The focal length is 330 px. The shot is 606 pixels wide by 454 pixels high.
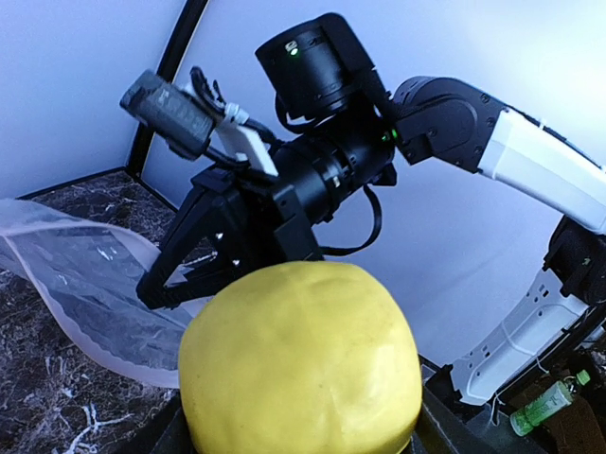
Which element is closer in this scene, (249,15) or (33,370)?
(33,370)

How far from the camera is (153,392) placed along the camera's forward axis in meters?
0.324

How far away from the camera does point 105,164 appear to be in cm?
61.6

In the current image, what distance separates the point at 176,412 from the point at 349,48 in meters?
0.216

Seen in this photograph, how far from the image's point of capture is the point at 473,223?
0.512 meters

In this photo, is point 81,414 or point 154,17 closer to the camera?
point 81,414

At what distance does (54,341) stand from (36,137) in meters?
0.344

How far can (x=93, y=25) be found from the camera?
0.383m

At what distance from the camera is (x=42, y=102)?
0.385 metres

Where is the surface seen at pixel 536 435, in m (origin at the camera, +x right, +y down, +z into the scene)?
(0.584, 0.501, 0.519)

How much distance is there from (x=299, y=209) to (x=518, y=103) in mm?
479

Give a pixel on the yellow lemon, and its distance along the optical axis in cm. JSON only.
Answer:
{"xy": [301, 364], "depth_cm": 6.7}

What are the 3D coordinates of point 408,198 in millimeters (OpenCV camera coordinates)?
(197, -52, 541)

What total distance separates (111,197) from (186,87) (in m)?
0.500

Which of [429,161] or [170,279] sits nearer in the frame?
[170,279]

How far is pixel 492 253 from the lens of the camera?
514mm

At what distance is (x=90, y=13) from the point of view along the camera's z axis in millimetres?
365

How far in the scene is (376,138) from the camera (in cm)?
22.2
